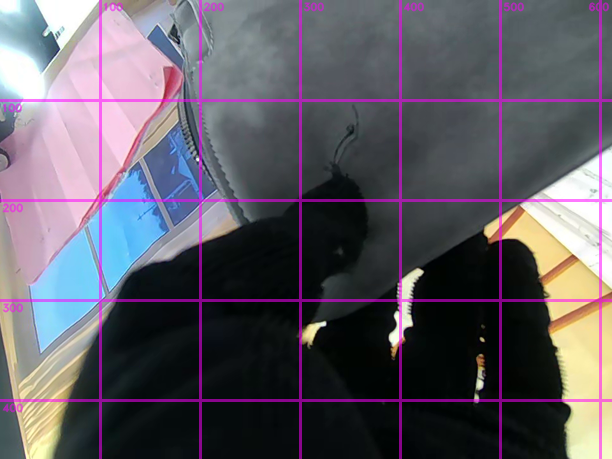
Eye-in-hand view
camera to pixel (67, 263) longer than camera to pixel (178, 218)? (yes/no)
yes
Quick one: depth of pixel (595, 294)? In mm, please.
Maybe 428 millimeters.
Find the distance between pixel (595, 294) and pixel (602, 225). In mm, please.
169 millimeters
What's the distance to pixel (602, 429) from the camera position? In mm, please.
Around 385 millimeters.
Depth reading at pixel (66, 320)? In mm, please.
I'd say 753 millimeters.
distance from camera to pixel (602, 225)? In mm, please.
316 millimeters from the camera.
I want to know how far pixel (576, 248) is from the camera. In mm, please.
It's 419 millimeters away.
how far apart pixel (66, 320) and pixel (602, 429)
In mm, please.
Approximately 931 millimeters.
